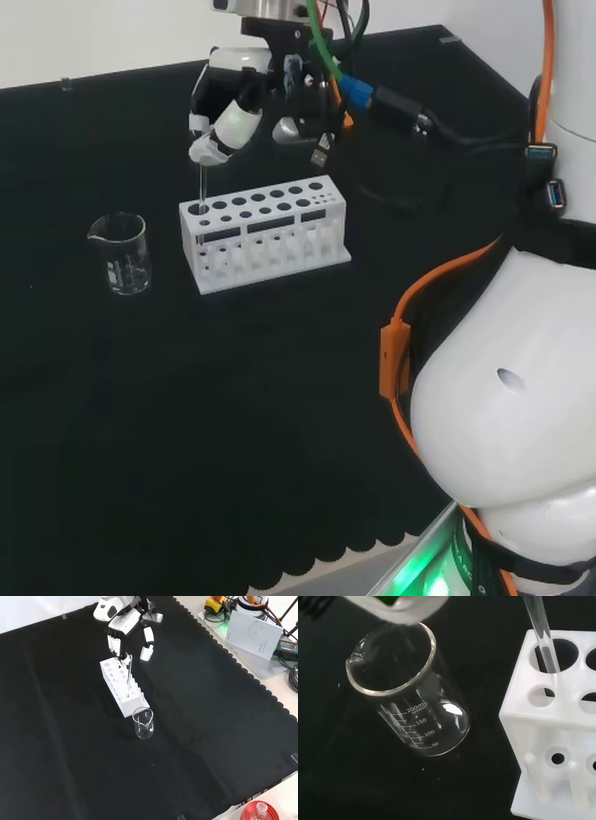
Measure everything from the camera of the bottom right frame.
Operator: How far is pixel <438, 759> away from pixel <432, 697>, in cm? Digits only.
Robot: 7
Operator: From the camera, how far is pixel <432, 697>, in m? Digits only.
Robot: 0.30
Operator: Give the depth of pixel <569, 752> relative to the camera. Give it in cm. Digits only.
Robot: 31
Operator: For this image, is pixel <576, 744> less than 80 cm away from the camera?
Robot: yes
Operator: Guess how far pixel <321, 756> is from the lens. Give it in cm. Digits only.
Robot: 40
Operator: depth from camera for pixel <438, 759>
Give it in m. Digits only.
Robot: 0.35
